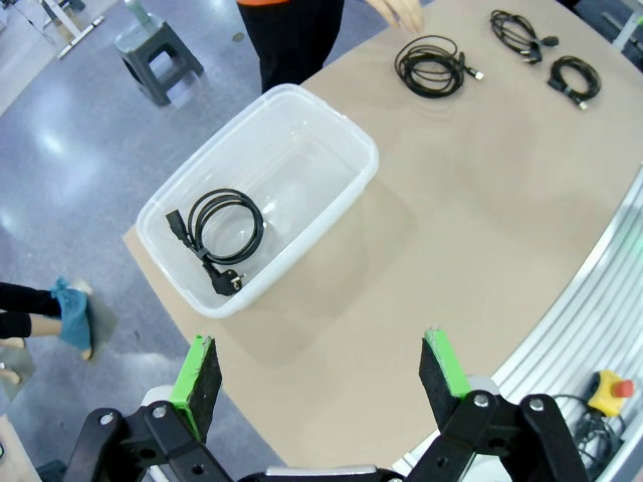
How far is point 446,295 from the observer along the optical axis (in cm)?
53.1

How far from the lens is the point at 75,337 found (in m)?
1.410

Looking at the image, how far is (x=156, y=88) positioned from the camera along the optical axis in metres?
1.693

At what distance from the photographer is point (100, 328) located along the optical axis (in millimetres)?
1526

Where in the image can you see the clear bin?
(354, 192)

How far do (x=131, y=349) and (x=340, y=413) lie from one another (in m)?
1.345

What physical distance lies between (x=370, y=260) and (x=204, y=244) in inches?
10.66

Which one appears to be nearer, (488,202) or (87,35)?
(488,202)

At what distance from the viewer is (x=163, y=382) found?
142.8cm

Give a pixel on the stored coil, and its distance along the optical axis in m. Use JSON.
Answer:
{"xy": [223, 229], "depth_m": 0.589}

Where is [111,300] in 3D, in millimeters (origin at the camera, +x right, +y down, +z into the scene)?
(-1011, 255, 1559)

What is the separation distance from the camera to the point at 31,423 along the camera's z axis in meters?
1.424

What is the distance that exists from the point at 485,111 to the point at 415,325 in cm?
41.6

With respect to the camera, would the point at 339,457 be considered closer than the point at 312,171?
Yes

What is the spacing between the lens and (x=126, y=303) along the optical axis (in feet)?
5.068

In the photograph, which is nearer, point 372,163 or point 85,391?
point 372,163

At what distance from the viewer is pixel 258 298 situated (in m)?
0.561

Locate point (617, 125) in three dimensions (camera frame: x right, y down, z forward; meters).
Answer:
(0.649, -0.268, 0.569)

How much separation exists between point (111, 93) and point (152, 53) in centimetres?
64.7
